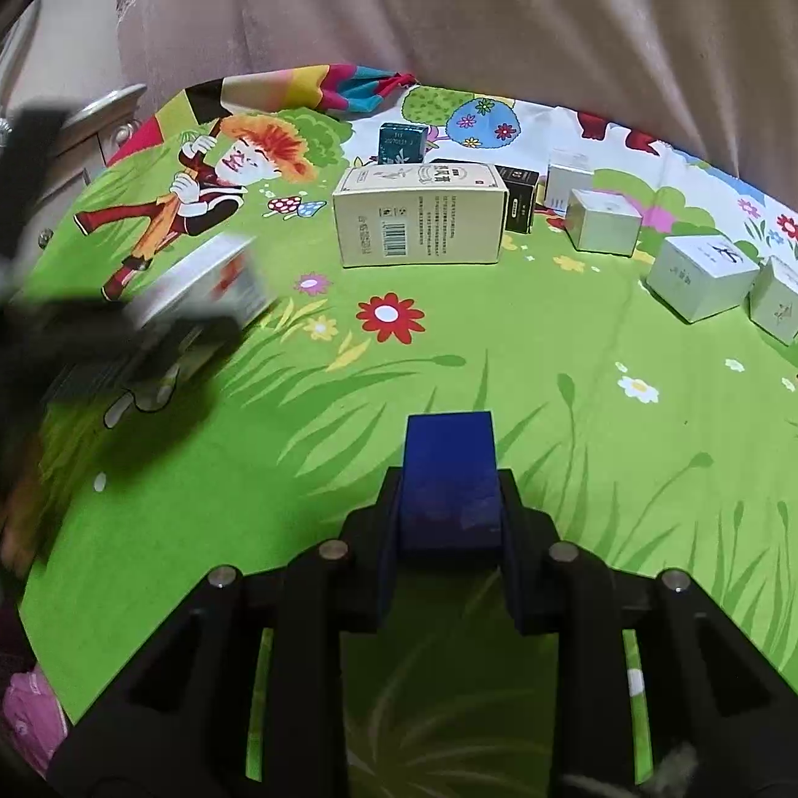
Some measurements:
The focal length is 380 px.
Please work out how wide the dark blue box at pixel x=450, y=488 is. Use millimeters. about 27 millimeters
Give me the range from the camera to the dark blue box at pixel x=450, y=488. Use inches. about 4.0 inches
